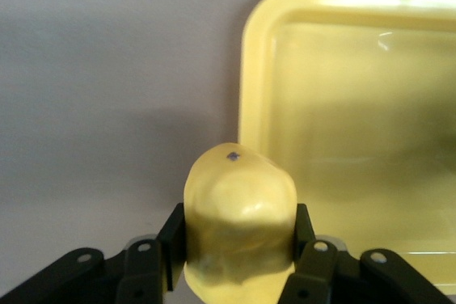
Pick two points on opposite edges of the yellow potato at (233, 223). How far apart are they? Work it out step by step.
True size: about 5.0 cm
Edges: (185, 223), (295, 223)
Apparent size = 295 - 185 = 110 px
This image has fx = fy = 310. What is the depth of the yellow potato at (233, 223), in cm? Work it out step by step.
Depth = focal length * true size / apparent size = 310 * 5.0 / 110 = 14.1 cm
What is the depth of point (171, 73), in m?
0.237
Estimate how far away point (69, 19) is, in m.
0.220
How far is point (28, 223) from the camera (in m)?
0.276
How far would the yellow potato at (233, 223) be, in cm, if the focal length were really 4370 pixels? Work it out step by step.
Depth = focal length * true size / apparent size = 4370 * 5.0 / 110 = 198.6 cm
